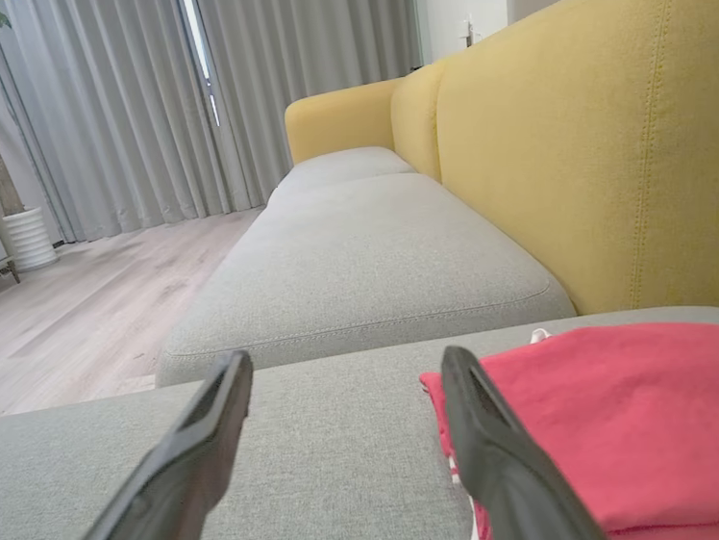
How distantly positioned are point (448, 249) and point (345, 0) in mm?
3177

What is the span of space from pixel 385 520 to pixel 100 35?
157.64 inches

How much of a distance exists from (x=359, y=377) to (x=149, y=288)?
1.970 meters

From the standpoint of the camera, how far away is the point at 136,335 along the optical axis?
1590 mm

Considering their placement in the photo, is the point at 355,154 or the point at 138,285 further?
the point at 355,154

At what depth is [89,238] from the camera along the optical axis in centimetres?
372.5

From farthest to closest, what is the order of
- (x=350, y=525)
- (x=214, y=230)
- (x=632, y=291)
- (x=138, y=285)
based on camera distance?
(x=214, y=230), (x=138, y=285), (x=632, y=291), (x=350, y=525)

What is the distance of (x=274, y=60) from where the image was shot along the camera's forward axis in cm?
343.6

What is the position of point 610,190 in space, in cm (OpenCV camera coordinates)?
(27.7, -8.7, 54.5)

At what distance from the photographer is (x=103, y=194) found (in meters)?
3.648

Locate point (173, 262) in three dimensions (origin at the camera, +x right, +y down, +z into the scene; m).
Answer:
(-0.988, -0.040, 2.496)

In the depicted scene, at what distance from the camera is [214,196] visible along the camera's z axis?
145.33 inches

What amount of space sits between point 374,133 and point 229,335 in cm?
228.5

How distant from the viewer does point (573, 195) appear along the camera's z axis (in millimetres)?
618

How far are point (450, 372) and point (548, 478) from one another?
0.032 meters

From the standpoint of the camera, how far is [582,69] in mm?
580

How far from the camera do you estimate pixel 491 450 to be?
77 mm

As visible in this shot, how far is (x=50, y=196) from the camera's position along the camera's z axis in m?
3.637

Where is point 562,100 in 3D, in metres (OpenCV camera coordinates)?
(0.255, -0.211, 0.629)

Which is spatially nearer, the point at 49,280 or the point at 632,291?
the point at 632,291

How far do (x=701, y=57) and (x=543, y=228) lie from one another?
0.952 ft

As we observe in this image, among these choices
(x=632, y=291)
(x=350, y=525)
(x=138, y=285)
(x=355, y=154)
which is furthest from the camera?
(x=355, y=154)

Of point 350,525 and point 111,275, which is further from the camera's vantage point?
point 111,275
